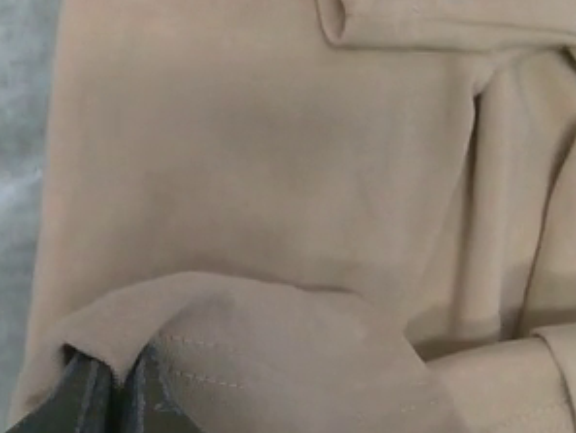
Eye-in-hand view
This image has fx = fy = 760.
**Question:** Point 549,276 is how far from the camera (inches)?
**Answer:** 10.1 inches

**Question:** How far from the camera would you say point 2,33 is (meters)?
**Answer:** 0.189 meters

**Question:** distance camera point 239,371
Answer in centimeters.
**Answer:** 17.9 centimeters

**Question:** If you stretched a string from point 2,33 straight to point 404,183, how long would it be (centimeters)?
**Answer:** 11.9 centimeters

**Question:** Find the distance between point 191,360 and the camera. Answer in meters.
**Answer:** 0.172 meters

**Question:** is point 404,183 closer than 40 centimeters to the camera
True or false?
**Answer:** True

